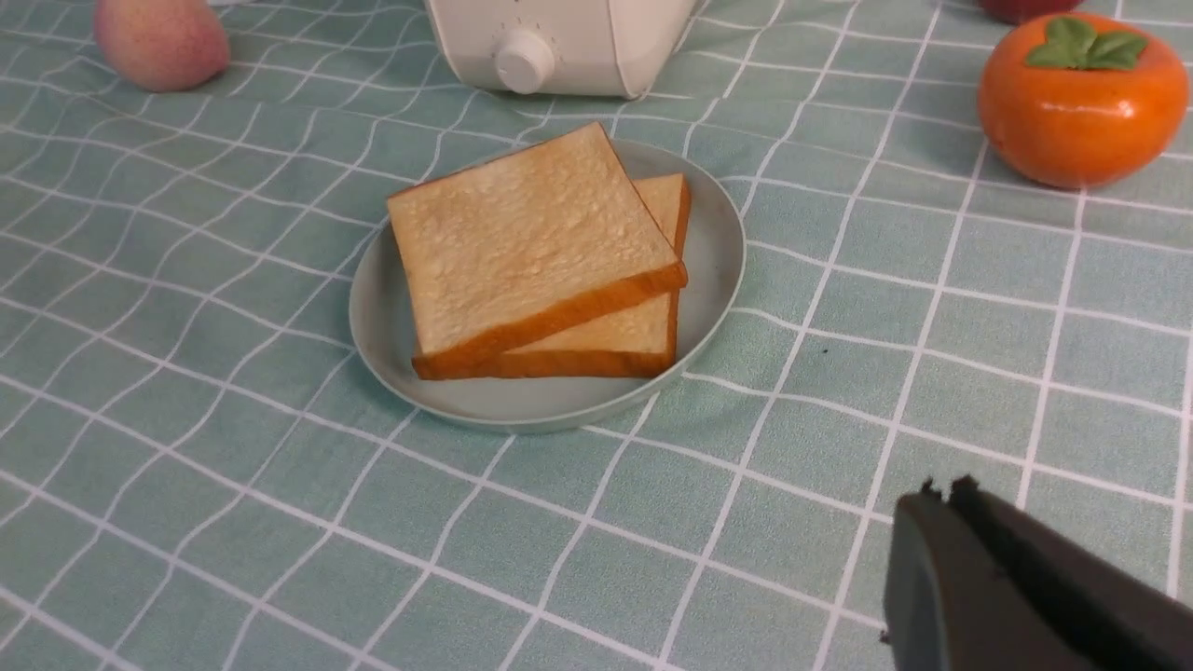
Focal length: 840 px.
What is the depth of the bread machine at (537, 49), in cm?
48.5
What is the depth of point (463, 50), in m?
0.49
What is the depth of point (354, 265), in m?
0.45
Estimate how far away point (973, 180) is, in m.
0.41
